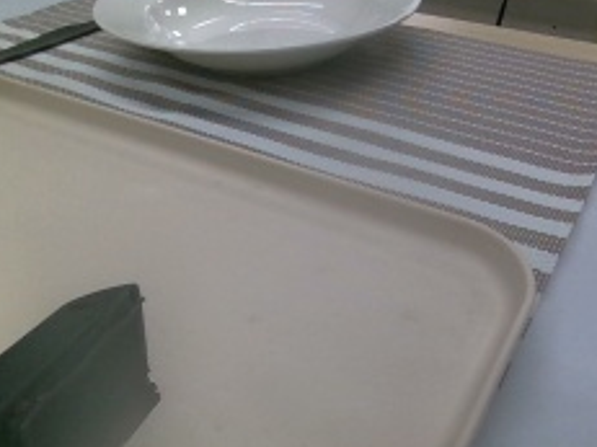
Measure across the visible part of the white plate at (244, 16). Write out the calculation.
True span ≈ 18.9 cm
Edge pixels: (94, 16), (407, 16)
Span in pixels = 407 - 94 = 313 px
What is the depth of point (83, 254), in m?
0.22
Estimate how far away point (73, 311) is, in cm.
8.2
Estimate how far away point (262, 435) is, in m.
0.16
